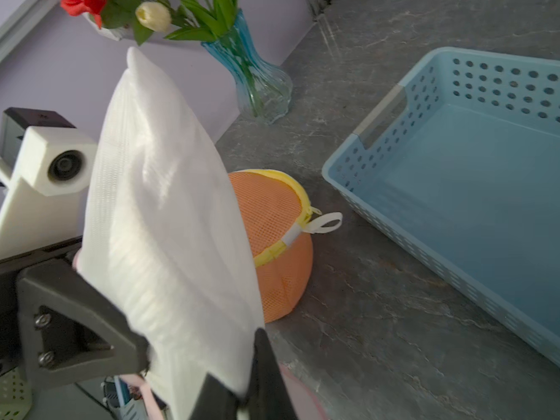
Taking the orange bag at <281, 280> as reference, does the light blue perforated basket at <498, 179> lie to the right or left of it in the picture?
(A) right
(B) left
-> (A)
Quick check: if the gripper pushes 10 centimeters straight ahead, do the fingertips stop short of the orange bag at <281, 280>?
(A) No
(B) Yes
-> (B)
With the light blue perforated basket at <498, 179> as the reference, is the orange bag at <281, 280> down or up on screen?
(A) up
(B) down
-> (B)
